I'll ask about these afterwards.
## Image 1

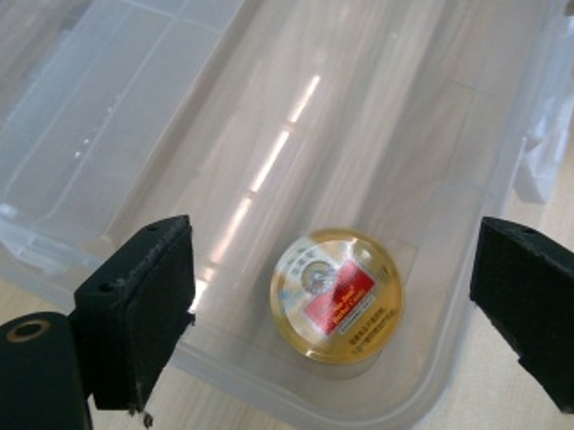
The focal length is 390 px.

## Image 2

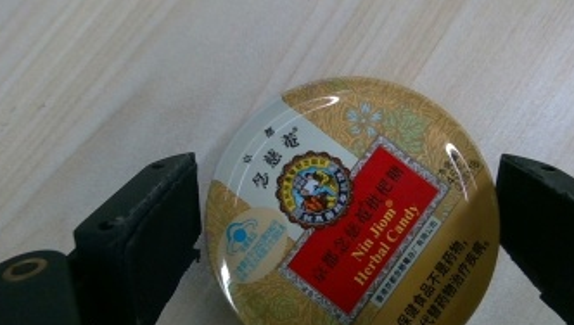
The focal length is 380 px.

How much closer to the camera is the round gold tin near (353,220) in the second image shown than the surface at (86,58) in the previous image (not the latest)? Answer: 20.9 centimeters
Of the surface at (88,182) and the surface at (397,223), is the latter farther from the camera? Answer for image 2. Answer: nope
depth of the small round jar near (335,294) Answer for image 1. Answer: approx. 22.1 centimeters
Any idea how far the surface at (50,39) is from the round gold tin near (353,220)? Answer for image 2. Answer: approx. 11.1 centimeters
